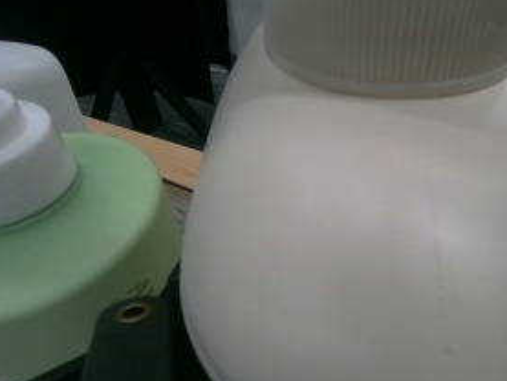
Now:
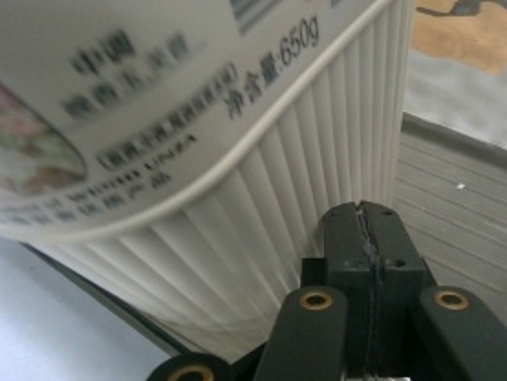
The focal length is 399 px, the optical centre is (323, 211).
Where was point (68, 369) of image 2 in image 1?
out of view
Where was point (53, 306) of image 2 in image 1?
out of view
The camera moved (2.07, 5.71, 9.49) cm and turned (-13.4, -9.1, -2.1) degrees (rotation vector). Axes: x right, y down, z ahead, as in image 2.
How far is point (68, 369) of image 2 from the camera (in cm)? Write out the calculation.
Match in image 1: out of view, so can't triangulate
Estimated depth: about 16.1 cm
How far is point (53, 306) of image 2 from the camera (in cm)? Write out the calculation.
Match in image 1: out of view, so can't triangulate
Estimated depth: about 17.5 cm
